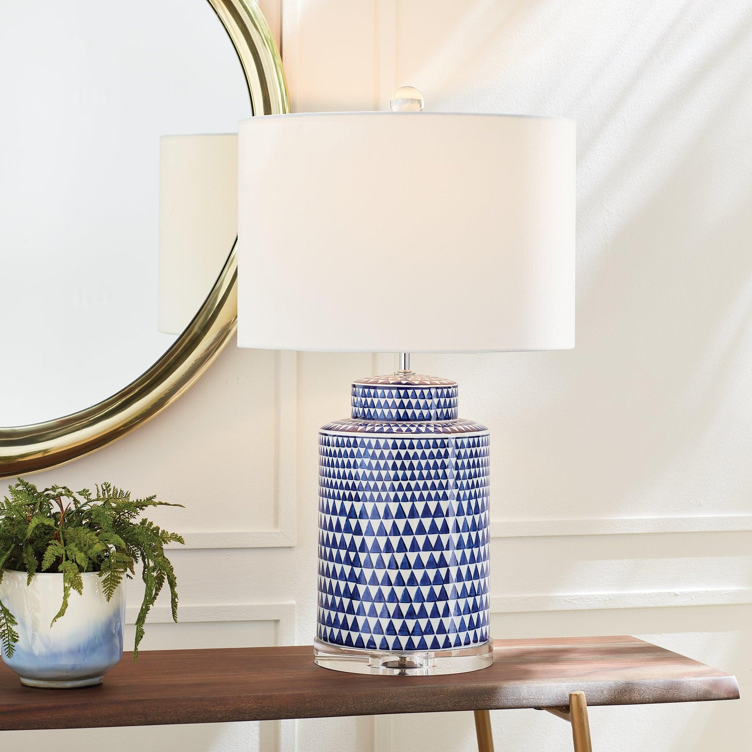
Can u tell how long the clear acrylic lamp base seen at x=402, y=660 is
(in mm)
approximately 207 mm
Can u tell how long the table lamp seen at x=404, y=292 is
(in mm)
approximately 648 mm
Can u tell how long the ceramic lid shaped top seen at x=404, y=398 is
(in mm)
approximately 124 mm
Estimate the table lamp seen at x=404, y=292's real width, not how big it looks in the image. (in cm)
approximately 37.2 cm
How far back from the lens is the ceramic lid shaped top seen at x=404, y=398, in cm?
approximately 172.7 cm
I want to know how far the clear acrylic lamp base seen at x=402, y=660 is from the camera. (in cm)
approximately 169.0 cm
